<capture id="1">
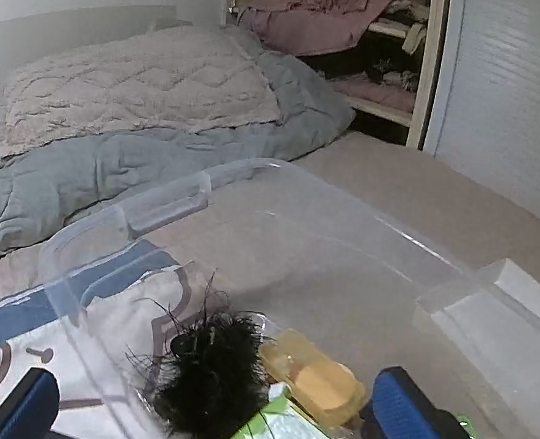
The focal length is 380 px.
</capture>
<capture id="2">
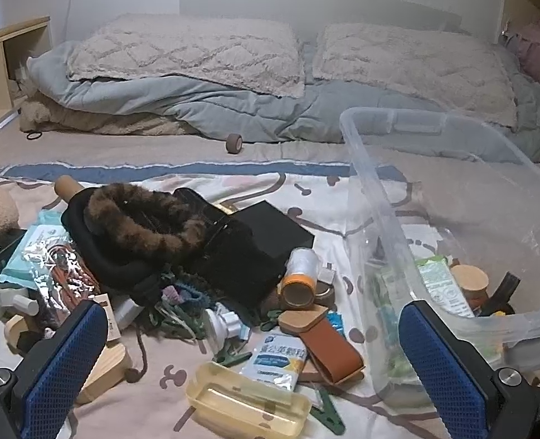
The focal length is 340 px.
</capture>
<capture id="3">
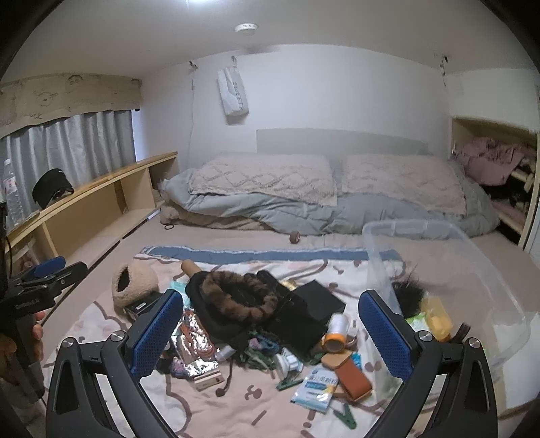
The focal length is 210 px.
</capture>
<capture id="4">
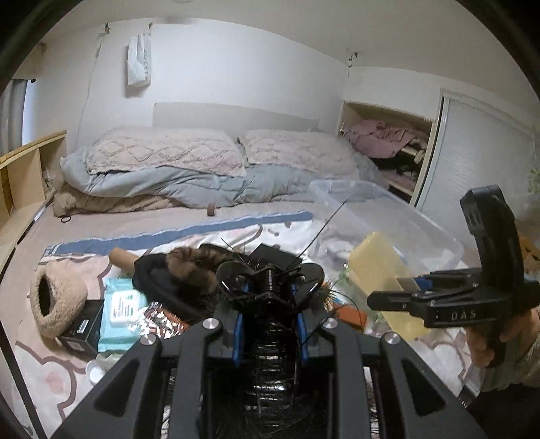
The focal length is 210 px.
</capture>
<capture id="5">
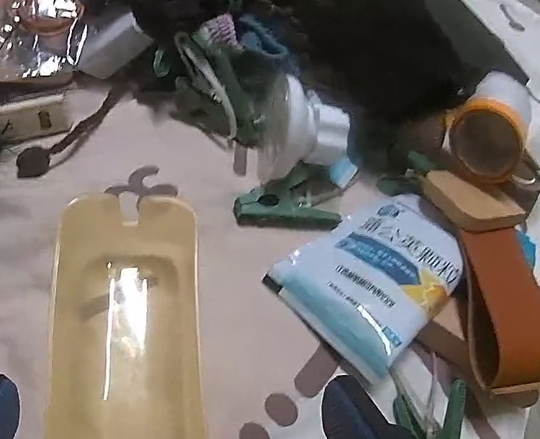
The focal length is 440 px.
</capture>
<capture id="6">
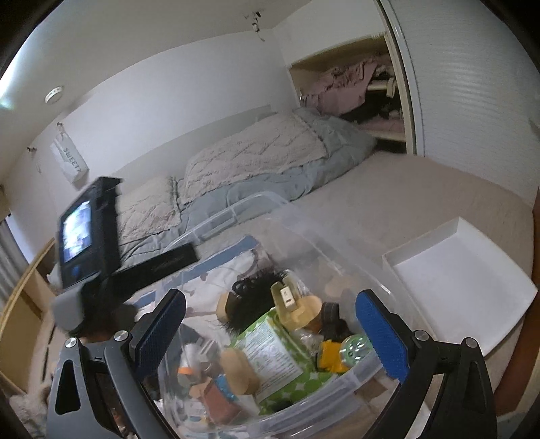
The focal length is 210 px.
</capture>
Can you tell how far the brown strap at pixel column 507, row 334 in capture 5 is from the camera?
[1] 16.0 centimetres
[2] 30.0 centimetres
[1] 16.0 centimetres

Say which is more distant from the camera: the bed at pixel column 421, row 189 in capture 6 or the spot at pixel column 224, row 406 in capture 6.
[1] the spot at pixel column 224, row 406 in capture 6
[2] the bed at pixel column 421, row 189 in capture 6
[2] the bed at pixel column 421, row 189 in capture 6

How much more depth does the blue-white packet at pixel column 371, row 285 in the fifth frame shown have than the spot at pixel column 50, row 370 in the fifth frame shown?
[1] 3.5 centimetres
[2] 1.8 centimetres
[1] 3.5 centimetres

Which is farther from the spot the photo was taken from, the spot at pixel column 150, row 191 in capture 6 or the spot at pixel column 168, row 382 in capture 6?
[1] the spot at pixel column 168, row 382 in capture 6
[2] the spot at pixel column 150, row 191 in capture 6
[2] the spot at pixel column 150, row 191 in capture 6

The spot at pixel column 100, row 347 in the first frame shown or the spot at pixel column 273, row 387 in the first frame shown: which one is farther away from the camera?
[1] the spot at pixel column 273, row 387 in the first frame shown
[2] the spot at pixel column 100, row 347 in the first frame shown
[1] the spot at pixel column 273, row 387 in the first frame shown

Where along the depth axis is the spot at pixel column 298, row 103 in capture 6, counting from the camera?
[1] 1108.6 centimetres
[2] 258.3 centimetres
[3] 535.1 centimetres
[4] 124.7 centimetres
[4] 124.7 centimetres

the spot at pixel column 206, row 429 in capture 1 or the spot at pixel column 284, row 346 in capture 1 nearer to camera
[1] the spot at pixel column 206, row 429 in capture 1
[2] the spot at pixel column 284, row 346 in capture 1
[1] the spot at pixel column 206, row 429 in capture 1

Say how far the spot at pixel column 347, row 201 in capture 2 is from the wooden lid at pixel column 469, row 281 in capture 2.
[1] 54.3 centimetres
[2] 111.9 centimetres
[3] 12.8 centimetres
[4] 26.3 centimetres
[4] 26.3 centimetres

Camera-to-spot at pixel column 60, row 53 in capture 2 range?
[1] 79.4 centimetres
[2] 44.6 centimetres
[1] 79.4 centimetres

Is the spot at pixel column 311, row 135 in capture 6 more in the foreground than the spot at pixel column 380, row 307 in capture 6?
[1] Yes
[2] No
[2] No

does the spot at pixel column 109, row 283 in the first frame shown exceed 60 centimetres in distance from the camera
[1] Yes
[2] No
[2] No

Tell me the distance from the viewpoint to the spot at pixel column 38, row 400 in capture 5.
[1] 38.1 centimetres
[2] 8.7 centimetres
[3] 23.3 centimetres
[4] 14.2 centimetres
[4] 14.2 centimetres

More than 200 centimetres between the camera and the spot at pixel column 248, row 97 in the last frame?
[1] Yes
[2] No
[2] No

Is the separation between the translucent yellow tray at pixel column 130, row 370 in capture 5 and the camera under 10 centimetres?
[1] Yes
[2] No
[2] No

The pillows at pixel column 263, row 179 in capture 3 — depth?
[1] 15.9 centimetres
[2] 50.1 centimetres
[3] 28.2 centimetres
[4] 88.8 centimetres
[4] 88.8 centimetres

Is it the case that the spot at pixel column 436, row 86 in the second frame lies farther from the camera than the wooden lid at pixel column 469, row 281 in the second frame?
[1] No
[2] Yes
[2] Yes

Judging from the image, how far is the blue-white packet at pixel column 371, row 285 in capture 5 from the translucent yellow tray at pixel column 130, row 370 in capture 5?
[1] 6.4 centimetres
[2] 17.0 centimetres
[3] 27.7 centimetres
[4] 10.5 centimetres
[4] 10.5 centimetres

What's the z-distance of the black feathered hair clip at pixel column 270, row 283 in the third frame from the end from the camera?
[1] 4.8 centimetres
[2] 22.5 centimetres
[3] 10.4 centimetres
[3] 10.4 centimetres

